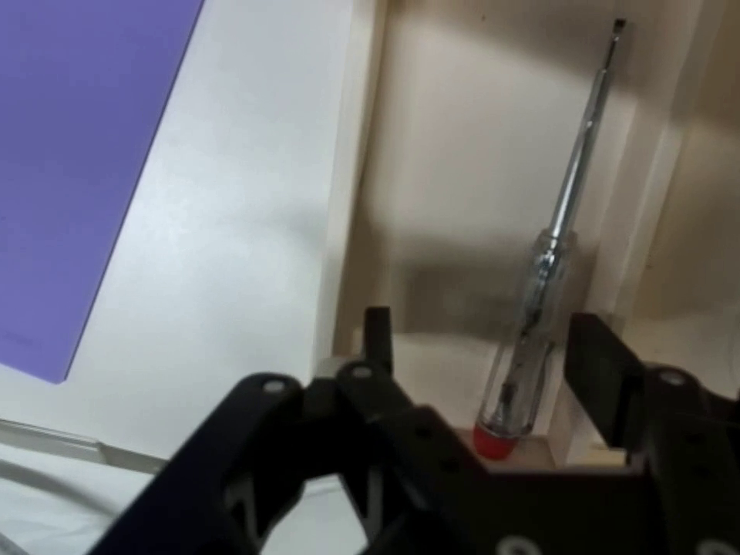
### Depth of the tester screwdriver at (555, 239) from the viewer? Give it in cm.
Roughly 19 centimetres.

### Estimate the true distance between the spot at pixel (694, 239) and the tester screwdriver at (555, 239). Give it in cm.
Estimated: 5 centimetres.

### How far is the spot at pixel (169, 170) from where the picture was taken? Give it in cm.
Maybe 18 centimetres.

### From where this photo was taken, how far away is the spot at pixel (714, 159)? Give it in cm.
Roughly 18 centimetres from the viewpoint.

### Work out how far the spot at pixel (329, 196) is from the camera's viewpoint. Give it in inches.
7 inches.

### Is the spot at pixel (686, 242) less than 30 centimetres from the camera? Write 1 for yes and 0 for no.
1

